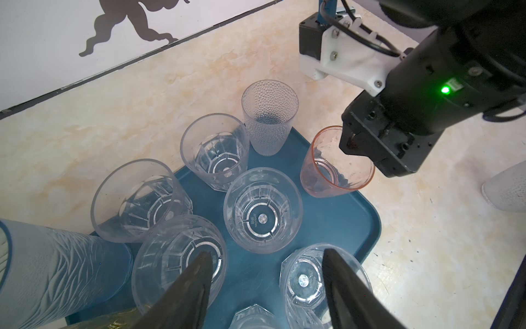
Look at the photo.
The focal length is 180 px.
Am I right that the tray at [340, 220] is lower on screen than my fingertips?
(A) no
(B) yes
A
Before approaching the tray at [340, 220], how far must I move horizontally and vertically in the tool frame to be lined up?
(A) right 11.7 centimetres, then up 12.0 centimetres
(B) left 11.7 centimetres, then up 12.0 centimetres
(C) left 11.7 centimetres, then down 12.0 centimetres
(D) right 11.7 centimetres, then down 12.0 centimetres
D
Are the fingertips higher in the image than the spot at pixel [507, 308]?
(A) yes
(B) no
A
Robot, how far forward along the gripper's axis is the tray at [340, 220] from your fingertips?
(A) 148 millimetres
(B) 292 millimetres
A
